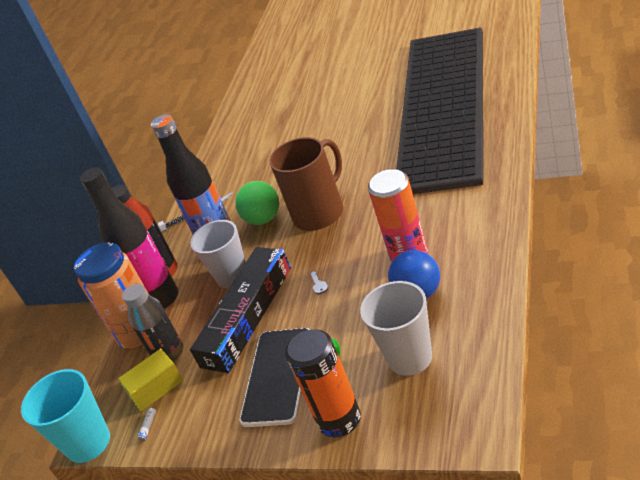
How far apart are the spot at (370, 257) and the bottle at (129, 237) in real space, point to point (feet)? Round it. Spell it out.
One foot.
The mug at (308, 183) from the block at (150, 379), distance (feet)? Round it. Spell it out.
One foot.
the depth at the bottle at (129, 237) (feet)? Round it. Spell it out.
Four feet.
When you look at this photo, can you tell me which of the two, the spot at (165, 213) or the spot at (397, 300), is positioned farther away from the camera that took it?
The spot at (165, 213).
Camera-to-block at (150, 379) range (feet)? Round it. Spell it out.
Four feet.
Give me the range from the camera to the mug at (308, 183). [feet] Round it. Spell it out.
Four feet.
How much distance separates the camera from the spot at (399, 145) (feet)? Round it. Spell it out.
Five feet.
